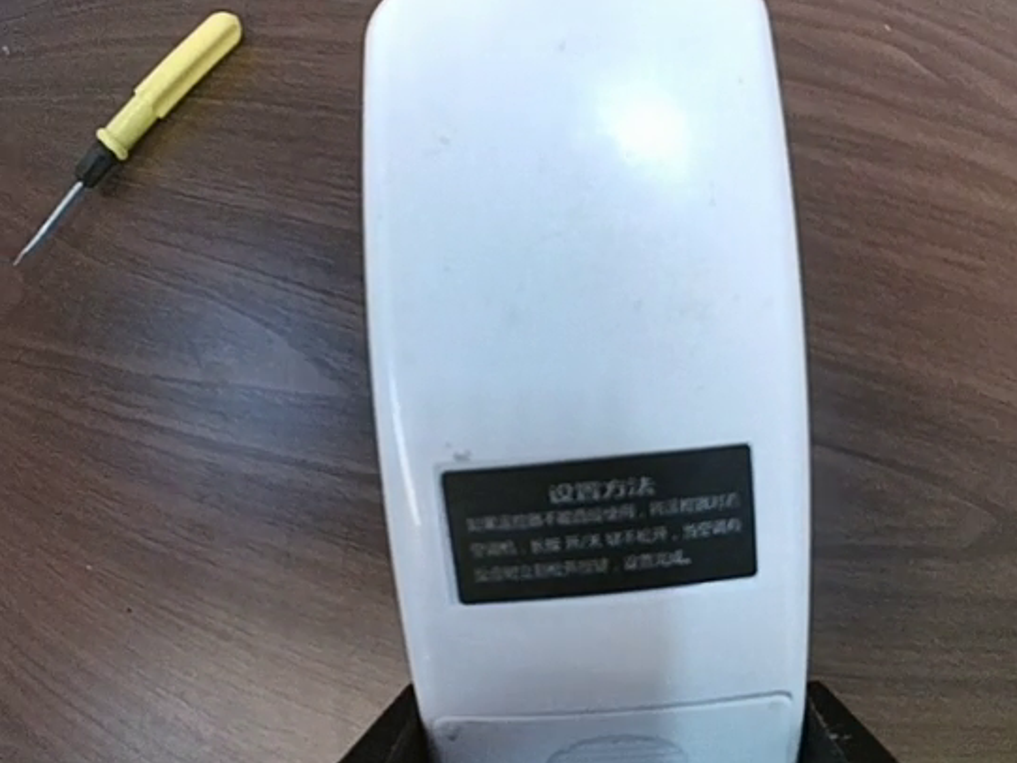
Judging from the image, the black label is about 3.6 cm long.
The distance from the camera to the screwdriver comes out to 21.7 cm.
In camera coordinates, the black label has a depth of 7.3 cm.
